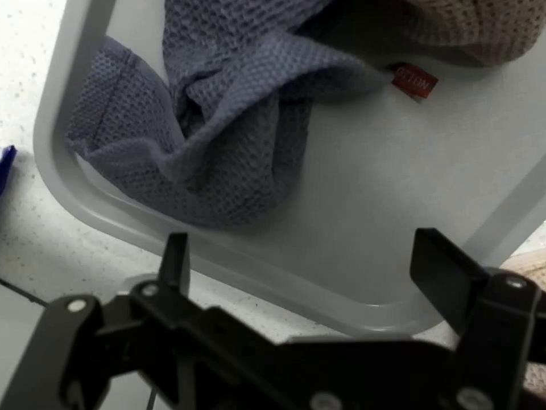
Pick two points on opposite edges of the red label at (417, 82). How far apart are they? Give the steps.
Actual span ≈ 2.3 cm
Endpoints: (395, 70), (431, 90)
Span in the image = √((431 - 395)² + (90 - 70)²) = 41 px
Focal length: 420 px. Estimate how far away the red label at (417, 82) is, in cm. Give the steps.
Depth = focal length · actual span / span in the image = 420 · 2.3 / 41 = 23.6 cm
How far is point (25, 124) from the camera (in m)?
0.268
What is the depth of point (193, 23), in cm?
19.5
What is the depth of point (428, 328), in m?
0.297
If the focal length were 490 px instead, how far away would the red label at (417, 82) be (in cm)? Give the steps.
Depth = focal length · actual span / span in the image = 490 · 2.3 / 41 = 27.5 cm
